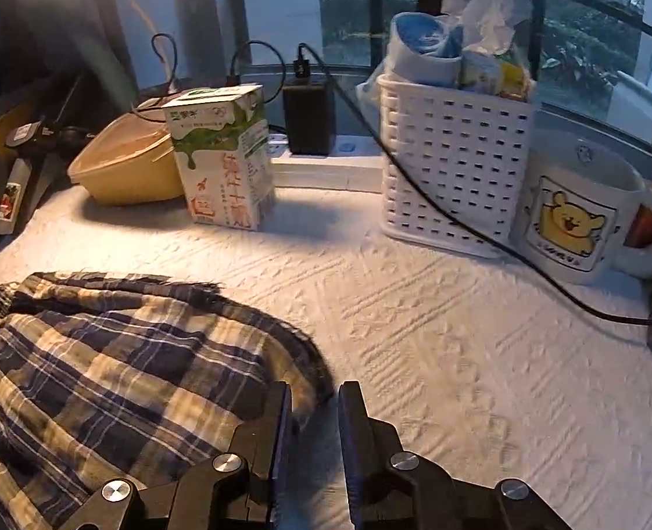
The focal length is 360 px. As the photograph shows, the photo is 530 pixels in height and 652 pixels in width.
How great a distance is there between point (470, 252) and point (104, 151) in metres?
0.336

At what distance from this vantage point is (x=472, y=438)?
0.143 meters

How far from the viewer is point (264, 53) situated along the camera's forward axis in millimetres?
1799

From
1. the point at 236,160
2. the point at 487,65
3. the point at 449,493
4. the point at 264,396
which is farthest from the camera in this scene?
the point at 236,160

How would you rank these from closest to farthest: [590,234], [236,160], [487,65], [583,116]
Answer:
[487,65] → [590,234] → [236,160] → [583,116]

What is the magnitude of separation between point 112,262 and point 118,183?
80 mm

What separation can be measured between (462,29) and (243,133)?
0.157 metres

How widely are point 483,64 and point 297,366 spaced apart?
18.4 cm

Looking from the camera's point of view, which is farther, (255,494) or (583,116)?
(583,116)

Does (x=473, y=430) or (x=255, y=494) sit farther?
(x=473, y=430)

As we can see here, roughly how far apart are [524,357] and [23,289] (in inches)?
12.74

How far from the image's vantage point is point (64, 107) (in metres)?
0.308

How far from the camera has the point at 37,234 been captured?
30.2 cm

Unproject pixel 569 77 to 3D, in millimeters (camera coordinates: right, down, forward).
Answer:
(1287, -1037, 1373)

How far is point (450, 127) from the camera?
18.8 cm

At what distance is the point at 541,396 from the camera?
0.506 feet

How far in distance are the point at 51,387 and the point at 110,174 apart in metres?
0.215

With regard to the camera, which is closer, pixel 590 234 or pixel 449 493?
pixel 449 493

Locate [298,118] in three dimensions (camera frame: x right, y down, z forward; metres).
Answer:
(-0.022, -0.127, 0.290)

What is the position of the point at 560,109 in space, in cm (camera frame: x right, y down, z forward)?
(122.1, -84.8, 144.8)

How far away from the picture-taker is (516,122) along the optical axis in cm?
17.0

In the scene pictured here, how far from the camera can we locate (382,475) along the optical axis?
71 millimetres

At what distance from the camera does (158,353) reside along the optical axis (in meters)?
0.143
